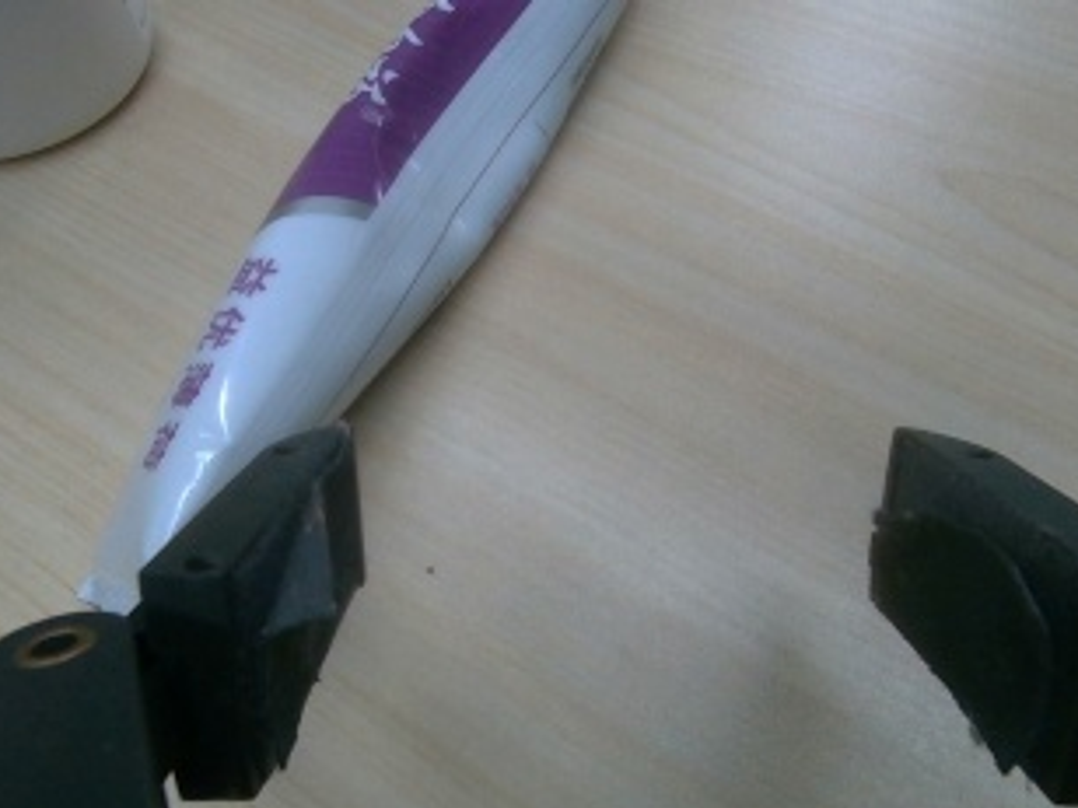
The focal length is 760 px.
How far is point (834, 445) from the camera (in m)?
0.141
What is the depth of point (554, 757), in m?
0.118
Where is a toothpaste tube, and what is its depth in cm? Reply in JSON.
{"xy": [407, 183], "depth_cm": 13.9}
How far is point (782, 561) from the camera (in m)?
0.132
